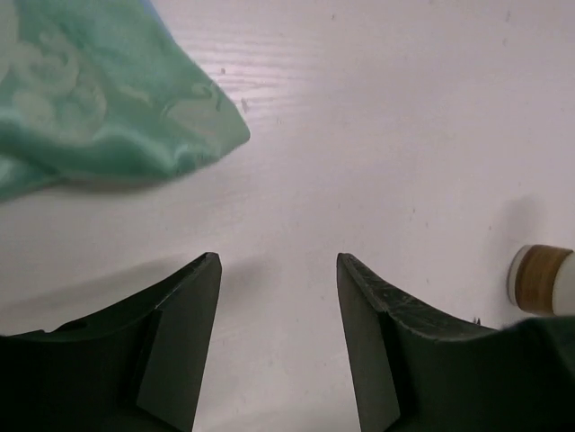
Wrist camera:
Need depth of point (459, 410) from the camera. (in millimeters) 52 mm
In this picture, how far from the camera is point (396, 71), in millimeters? 216 mm
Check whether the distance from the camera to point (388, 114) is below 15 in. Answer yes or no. yes
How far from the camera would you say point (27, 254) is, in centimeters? 13 cm
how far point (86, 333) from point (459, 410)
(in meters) 0.07 m
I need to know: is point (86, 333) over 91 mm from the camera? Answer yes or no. no
